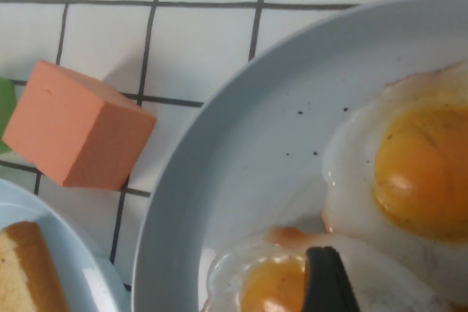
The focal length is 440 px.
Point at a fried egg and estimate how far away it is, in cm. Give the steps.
Position in the image: (428, 168)
Edges: (428, 73), (428, 284)
Apparent span = 284 - 73 = 211 px
Actual span: about 6.8 cm
Depth = focal length * actual span / apparent span = 440 * 6.8 / 211 = 14.2 cm
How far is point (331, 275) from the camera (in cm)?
9.8
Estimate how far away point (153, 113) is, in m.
0.20
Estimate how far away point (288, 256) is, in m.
0.15
